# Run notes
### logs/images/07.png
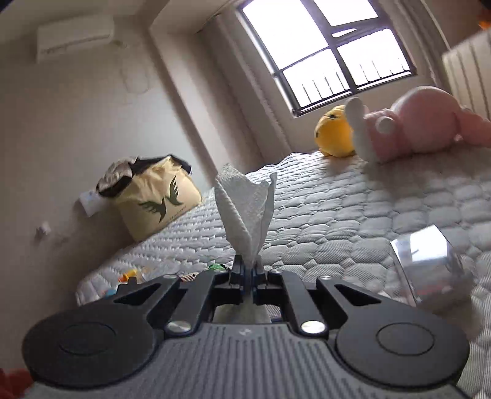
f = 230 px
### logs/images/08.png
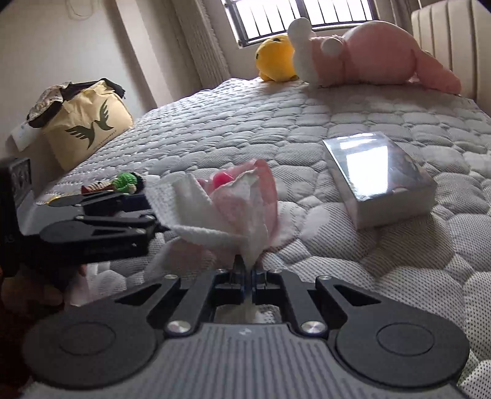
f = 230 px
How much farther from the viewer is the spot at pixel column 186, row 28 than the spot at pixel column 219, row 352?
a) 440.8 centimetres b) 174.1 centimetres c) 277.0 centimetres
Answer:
b) 174.1 centimetres
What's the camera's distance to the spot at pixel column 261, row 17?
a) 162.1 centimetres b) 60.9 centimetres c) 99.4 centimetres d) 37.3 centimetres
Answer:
a) 162.1 centimetres
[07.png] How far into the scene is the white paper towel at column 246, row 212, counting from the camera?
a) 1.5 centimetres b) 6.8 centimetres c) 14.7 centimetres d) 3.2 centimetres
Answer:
c) 14.7 centimetres
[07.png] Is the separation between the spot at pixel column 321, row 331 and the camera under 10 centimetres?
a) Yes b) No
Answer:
a) Yes
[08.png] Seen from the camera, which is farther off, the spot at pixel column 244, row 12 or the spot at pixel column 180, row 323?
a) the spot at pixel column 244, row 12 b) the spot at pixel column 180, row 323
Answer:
a) the spot at pixel column 244, row 12
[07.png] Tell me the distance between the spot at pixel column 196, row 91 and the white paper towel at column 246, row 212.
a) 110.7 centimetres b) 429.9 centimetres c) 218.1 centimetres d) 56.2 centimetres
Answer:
c) 218.1 centimetres
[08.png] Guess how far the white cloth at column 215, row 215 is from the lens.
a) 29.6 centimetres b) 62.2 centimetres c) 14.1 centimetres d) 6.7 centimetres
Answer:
c) 14.1 centimetres
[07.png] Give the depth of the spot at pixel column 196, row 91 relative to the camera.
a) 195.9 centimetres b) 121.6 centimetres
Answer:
a) 195.9 centimetres
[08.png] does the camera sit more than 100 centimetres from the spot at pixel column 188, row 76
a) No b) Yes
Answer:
b) Yes
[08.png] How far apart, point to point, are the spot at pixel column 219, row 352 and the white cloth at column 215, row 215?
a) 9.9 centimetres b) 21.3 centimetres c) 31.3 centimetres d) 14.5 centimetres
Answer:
a) 9.9 centimetres
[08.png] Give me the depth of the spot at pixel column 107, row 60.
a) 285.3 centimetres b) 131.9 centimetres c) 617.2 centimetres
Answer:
b) 131.9 centimetres
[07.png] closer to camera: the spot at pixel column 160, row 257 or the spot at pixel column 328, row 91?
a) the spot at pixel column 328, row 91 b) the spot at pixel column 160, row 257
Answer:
b) the spot at pixel column 160, row 257
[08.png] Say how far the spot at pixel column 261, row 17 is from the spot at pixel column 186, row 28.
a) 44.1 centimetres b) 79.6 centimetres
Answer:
b) 79.6 centimetres
